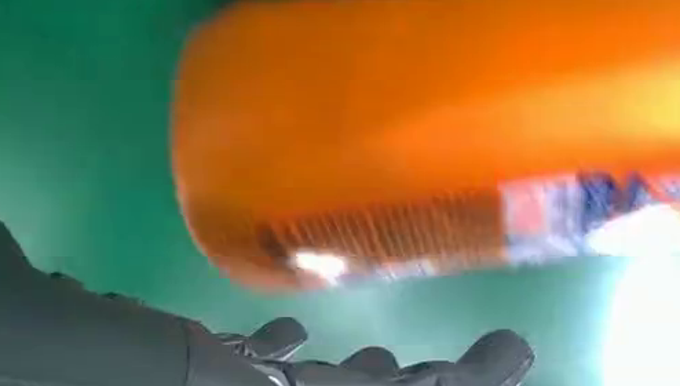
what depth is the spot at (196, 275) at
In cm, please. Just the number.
39.7
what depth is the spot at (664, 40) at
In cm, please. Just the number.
14.9
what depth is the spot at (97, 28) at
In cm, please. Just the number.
21.5
